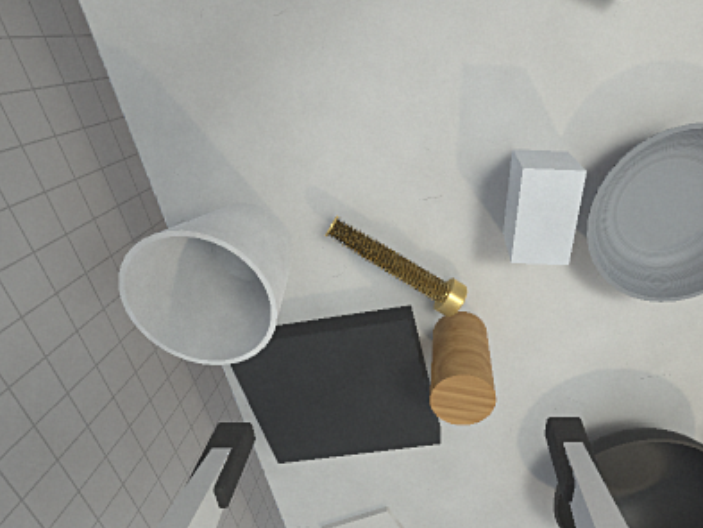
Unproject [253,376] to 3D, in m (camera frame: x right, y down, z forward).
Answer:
(-0.067, 0.084, 0.365)

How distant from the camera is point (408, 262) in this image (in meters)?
0.310

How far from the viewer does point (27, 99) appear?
2.254 ft

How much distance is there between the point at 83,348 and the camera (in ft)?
2.348

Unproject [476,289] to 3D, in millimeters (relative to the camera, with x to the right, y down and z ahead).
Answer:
(90, 18, 324)

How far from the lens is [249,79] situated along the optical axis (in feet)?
0.965

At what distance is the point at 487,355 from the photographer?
0.299 metres

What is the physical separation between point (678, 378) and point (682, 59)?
0.747ft

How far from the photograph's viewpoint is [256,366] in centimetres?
36.0

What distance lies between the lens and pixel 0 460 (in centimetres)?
58.8

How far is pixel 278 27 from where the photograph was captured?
0.917 feet
